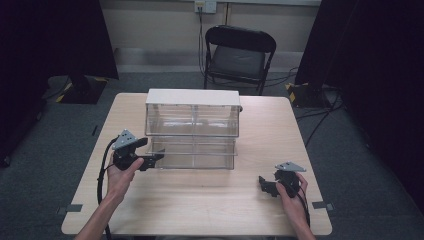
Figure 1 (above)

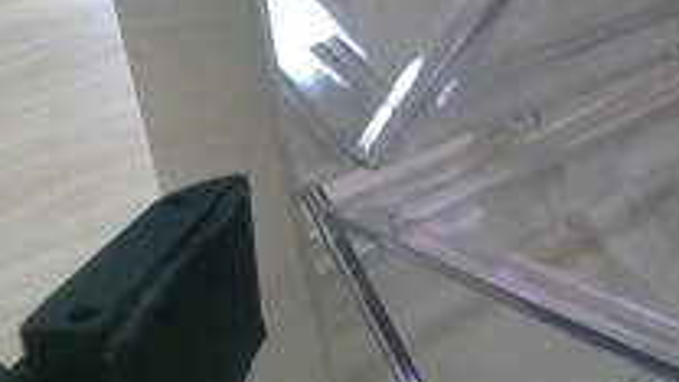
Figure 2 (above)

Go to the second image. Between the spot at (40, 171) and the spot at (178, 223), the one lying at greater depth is the spot at (40, 171).
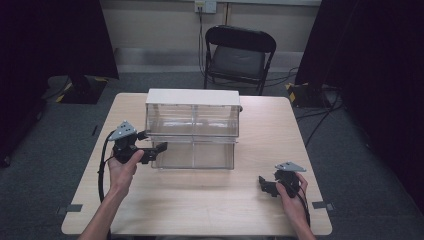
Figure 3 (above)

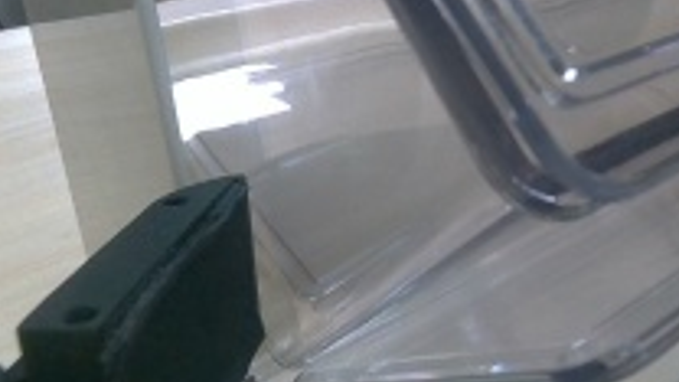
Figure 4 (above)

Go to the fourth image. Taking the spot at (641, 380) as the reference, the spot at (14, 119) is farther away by 103 mm.
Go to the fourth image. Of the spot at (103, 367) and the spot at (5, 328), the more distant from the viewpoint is the spot at (5, 328).
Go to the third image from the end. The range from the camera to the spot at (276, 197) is 102 mm.
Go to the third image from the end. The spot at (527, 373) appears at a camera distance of 227 mm.
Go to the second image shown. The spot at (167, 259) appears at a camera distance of 80 mm.
